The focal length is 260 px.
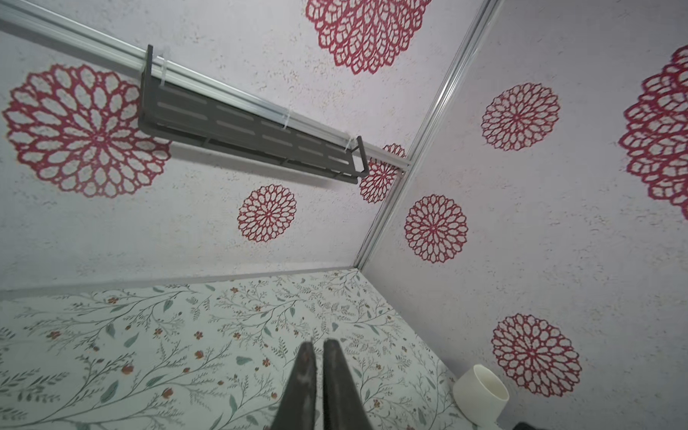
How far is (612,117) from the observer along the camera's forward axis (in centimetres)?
59.9

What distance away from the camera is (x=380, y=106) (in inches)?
28.88

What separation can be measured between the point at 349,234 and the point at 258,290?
15.39 inches

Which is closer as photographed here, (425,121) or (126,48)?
(126,48)

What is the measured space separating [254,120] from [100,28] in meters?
0.249

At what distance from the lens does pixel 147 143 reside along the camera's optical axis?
0.440m

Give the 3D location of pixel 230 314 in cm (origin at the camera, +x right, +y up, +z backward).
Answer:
(-25.6, -20.8, -55.8)

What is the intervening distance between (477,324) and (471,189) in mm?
359

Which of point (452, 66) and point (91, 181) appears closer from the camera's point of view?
point (91, 181)

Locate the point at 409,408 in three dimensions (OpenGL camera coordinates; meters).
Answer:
(0.138, -0.390, -0.576)

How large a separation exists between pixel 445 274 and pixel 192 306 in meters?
0.707

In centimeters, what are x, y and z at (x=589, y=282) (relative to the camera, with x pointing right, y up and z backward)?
(53.5, -13.6, -61.4)

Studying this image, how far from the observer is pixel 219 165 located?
1.777 feet

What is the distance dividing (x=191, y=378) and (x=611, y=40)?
1057mm

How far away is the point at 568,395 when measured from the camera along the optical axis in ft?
2.066

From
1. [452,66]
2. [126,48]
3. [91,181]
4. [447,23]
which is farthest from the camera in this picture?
[452,66]

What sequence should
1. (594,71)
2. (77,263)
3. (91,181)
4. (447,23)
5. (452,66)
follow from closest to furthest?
(91,181), (77,263), (594,71), (447,23), (452,66)

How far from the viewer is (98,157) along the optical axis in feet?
1.327

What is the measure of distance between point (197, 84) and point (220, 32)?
97 mm

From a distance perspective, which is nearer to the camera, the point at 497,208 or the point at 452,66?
the point at 497,208

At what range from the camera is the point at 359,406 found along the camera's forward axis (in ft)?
0.216

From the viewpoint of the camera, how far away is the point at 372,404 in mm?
543

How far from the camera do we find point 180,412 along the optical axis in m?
0.374
